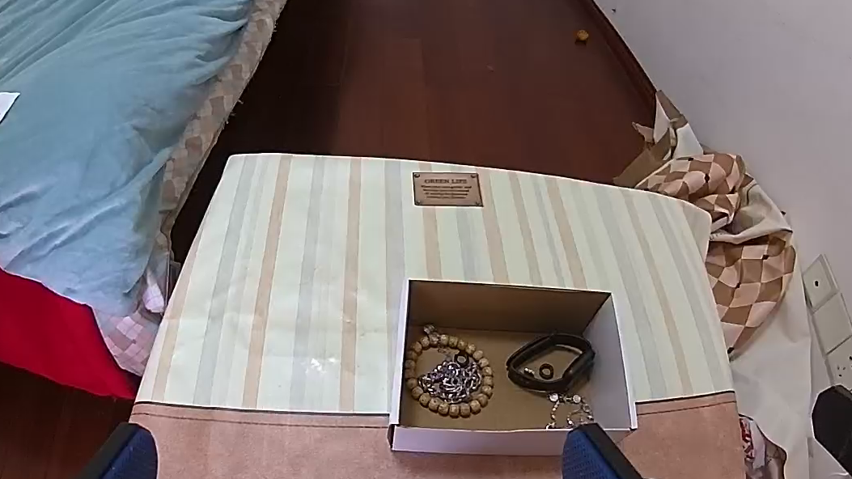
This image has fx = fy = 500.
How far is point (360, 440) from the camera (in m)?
0.388
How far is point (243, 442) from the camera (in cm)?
38.8
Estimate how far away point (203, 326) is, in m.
0.452
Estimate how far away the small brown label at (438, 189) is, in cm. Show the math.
True size ≈ 7.8 cm
Opposite edges: (412, 189), (481, 189)
Size in the image = 481 − 412 = 69 px
Depth = focal length × true size ÷ size in the image = 500 × 7.8 ÷ 69 = 56.5 cm
